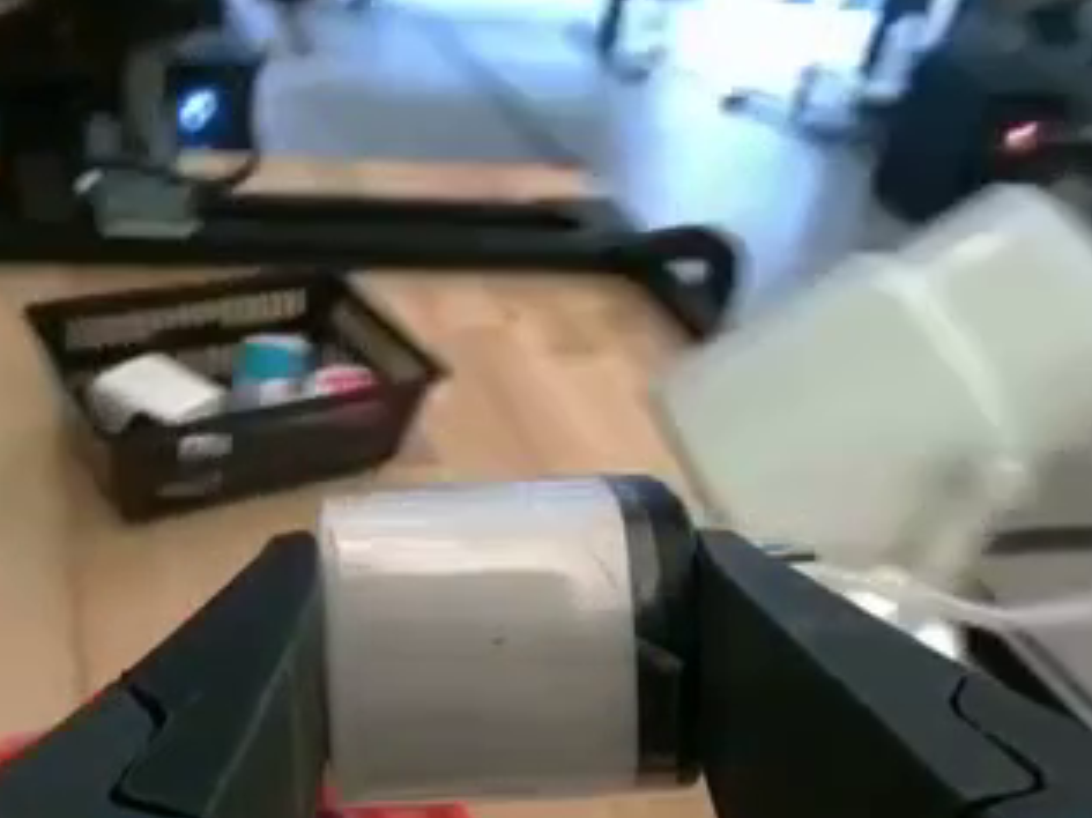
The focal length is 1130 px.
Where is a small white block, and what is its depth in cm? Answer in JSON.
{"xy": [483, 639], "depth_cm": 10.0}
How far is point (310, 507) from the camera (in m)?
0.48
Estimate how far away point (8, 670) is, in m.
0.38
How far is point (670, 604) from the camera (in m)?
0.10
